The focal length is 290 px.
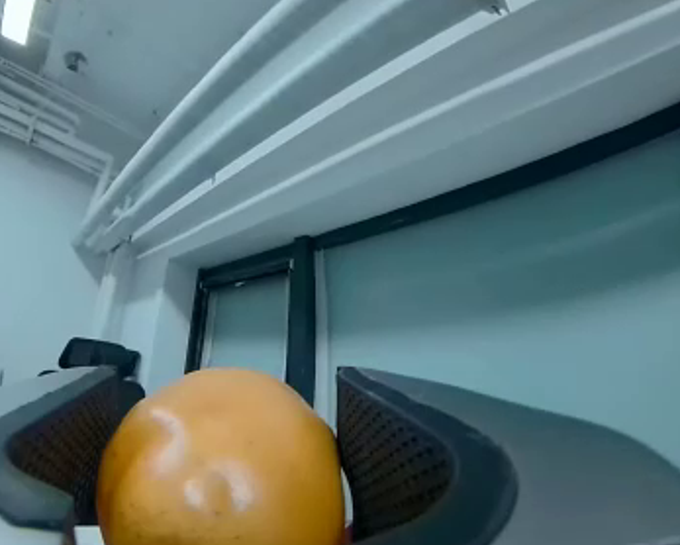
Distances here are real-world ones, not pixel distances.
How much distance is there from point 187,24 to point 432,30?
175.3cm

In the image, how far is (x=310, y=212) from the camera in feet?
4.082

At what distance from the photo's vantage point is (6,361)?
4.214ft

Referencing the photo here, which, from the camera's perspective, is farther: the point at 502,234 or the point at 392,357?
the point at 392,357

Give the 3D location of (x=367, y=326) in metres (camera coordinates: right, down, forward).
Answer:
(0.118, 0.225, 1.302)

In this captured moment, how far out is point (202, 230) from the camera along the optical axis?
5.222 ft

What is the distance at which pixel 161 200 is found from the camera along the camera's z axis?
1.376 m

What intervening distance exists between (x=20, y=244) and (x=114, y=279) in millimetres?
889

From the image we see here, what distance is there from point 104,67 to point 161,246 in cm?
159.0

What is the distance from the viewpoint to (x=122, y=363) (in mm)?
1194

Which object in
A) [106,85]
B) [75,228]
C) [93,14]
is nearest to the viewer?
[93,14]

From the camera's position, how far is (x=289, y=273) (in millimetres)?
1552

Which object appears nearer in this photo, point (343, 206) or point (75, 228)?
point (343, 206)

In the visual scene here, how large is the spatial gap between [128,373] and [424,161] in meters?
1.609

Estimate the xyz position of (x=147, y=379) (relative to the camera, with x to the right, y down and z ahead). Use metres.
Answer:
(-1.118, 0.712, 1.539)

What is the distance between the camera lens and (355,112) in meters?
1.021

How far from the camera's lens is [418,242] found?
50.02 inches
